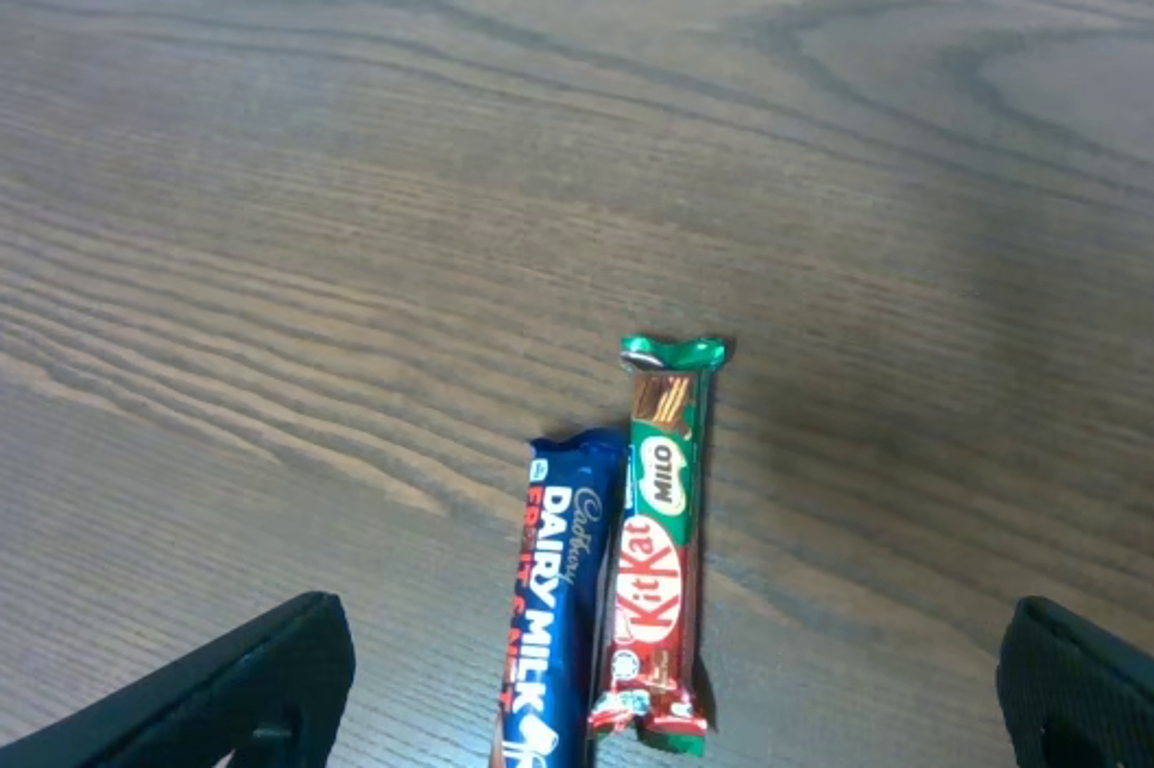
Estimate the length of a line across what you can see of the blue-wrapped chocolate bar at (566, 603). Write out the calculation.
Actual span ≈ 2.8 cm
Edge pixels: (516, 596), (600, 608)
Span in the image = √((600 - 516)² + (608 - 596)²) = 85 px
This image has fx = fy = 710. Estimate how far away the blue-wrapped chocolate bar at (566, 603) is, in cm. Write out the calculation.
Depth = focal length × actual span / span in the image = 710 × 2.8 / 85 = 23.4 cm
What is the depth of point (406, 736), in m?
0.247
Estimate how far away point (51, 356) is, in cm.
31.5
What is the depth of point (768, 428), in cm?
26.9
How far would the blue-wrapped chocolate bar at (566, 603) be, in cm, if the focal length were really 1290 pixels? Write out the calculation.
Depth = focal length × actual span / span in the image = 1290 × 2.8 / 85 = 42.5 cm
